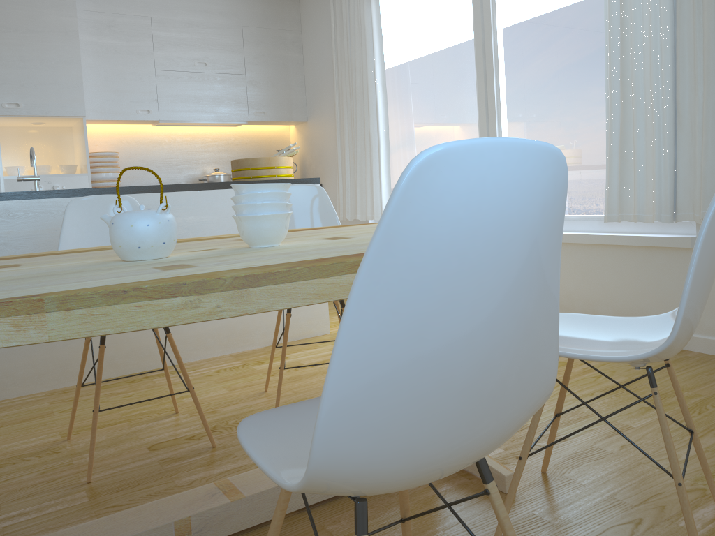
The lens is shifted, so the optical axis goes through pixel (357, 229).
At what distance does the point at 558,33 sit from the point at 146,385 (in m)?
2.90

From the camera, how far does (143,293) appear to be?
3.06ft

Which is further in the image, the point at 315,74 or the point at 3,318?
the point at 315,74

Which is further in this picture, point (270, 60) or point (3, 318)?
point (270, 60)

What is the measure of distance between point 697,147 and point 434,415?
2.49 meters

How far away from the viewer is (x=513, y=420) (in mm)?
878

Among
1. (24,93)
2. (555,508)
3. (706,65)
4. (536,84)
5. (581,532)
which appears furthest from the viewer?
(24,93)

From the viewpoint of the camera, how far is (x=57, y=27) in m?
4.56

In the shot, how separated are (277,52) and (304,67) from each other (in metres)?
0.29

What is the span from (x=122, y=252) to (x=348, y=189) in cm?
388

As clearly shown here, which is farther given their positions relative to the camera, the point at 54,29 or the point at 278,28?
the point at 278,28

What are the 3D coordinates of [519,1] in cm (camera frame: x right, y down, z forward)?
(98, -138, 374)

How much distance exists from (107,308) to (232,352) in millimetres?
2596

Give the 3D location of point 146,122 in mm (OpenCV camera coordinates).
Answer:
(-1788, -902, 5232)

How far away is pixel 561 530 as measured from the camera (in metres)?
1.50

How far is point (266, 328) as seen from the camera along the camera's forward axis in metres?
3.54

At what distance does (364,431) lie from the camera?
73 cm

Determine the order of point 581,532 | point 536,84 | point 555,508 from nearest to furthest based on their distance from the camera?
point 581,532 < point 555,508 < point 536,84

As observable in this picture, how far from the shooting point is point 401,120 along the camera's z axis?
4.83m

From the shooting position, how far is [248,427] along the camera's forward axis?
1.01 meters

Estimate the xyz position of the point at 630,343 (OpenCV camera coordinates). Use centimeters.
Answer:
(65, 27, 147)

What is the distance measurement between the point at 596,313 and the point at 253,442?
2816 mm

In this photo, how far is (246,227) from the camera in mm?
1497
